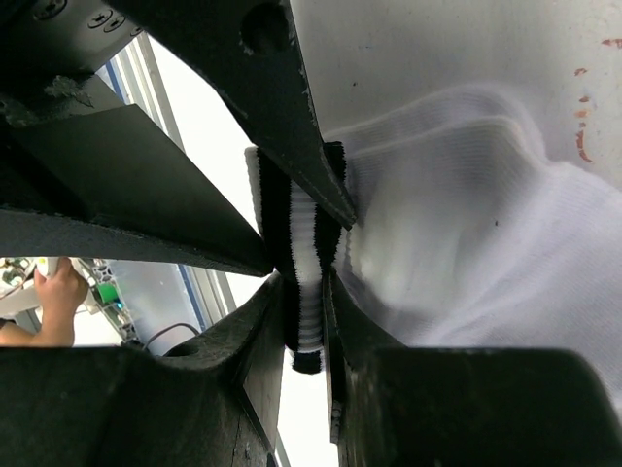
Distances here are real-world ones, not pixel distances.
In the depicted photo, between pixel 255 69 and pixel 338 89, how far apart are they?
0.071m

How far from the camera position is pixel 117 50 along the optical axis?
108 mm

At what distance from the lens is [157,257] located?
0.096 m

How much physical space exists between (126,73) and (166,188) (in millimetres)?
214

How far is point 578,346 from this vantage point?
0.312ft

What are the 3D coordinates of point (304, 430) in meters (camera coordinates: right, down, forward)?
(-0.010, 0.134, 0.256)

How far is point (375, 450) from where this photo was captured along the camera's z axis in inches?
1.39

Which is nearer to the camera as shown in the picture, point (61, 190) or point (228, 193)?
point (61, 190)

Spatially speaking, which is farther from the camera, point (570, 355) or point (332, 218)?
point (332, 218)

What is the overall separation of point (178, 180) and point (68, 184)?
0.039m

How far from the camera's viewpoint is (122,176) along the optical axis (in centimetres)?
8.7

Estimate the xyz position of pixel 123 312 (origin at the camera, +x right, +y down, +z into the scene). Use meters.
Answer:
(-0.379, 0.158, 0.738)

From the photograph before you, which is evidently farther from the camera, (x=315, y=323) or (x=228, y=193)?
(x=228, y=193)

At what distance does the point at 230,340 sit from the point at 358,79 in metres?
0.085

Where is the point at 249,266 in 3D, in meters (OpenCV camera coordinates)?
(-0.022, 0.011, 0.120)

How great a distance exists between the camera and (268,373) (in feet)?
0.309

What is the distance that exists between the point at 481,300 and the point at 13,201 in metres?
0.109

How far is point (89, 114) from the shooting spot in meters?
0.090

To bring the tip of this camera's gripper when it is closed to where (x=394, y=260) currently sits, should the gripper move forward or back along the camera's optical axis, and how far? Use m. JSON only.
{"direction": "back", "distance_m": 0.023}

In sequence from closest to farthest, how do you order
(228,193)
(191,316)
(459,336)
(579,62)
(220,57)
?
1. (220,57)
2. (579,62)
3. (459,336)
4. (228,193)
5. (191,316)

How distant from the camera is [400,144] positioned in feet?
0.365

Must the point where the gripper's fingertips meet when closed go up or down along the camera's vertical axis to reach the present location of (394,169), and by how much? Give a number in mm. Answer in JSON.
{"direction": "up", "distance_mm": 37}

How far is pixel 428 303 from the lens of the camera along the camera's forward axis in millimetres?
121

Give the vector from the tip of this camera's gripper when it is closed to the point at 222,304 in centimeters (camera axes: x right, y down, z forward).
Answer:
(-6.7, 3.6, 13.6)

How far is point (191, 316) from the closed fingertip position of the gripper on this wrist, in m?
0.233

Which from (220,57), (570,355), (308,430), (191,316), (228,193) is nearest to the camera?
(570,355)

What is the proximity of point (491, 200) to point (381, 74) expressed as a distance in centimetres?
4.8
